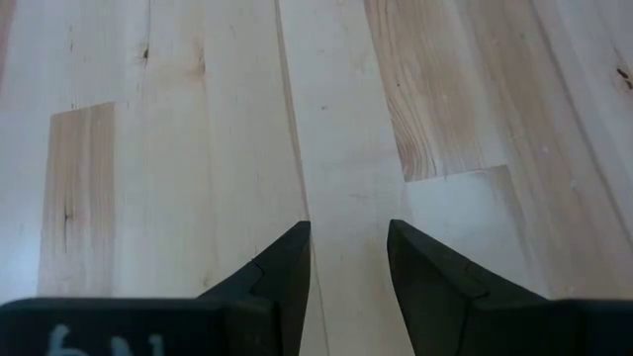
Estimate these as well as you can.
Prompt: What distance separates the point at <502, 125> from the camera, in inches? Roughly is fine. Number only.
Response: 6

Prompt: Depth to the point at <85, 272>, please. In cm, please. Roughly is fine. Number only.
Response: 15

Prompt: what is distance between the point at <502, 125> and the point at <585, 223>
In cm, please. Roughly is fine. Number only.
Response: 5

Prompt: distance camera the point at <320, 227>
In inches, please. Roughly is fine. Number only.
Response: 6

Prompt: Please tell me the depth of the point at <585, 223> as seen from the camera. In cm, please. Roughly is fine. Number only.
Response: 13

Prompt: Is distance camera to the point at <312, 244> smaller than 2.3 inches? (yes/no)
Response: No

